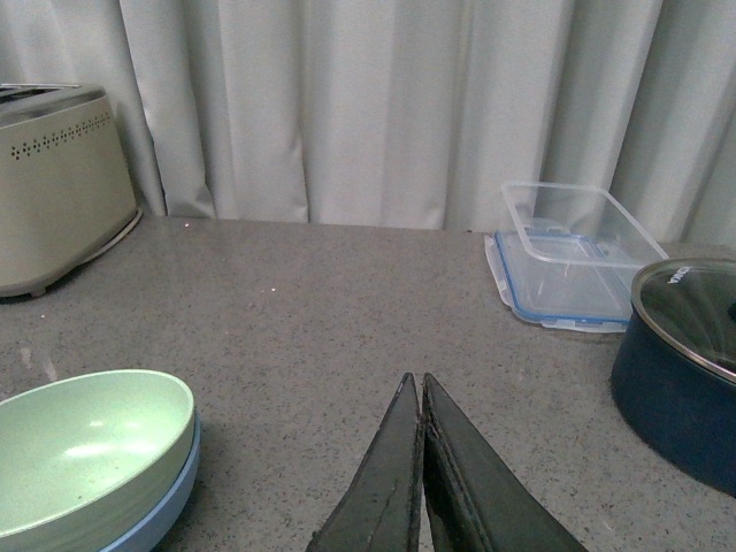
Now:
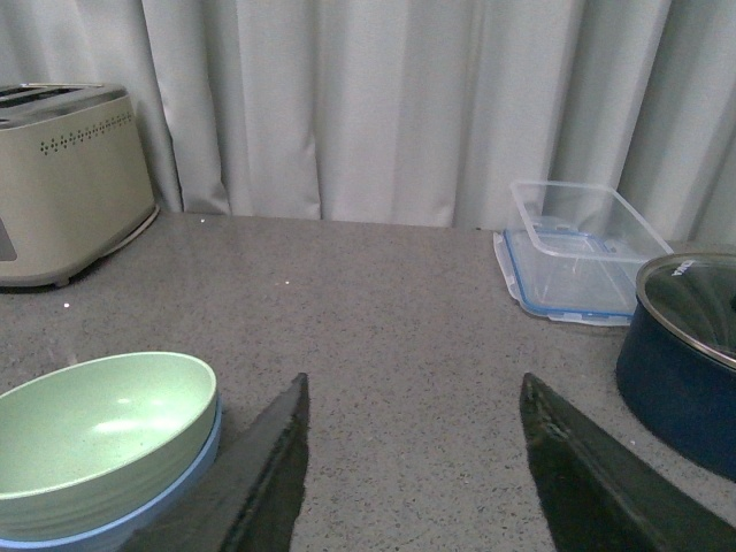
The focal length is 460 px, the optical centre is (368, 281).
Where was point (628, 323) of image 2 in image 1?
[622, 330]
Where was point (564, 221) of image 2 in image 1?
[555, 223]
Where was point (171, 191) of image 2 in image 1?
[154, 194]
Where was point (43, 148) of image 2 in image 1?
[14, 153]
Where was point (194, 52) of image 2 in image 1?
[175, 51]
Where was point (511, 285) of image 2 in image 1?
[502, 291]
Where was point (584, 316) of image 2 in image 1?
[578, 323]
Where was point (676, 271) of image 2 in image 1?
[673, 279]
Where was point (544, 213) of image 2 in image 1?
[536, 215]
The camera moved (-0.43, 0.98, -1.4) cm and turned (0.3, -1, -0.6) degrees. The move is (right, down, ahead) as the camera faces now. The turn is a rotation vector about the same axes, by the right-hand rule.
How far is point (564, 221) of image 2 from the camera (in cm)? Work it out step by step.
In image 1: (555, 223)
Lens distortion: small
With the camera's turn undone = (555, 223) rotated by (-0.3, 1, 0.6) degrees = (565, 227)
Disparity in y = 227 - 221 = 6 px, too small to triangulate
Depth by eye ≈ 63.7 cm
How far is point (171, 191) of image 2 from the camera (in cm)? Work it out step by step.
In image 1: (154, 194)
Lens distortion: small
With the camera's turn undone = (154, 194) rotated by (-0.3, 1, 0.6) degrees = (165, 195)
Disparity in x = 165 - 171 = -6 px, too small to triangulate
Depth by eye ≈ 68.4 cm
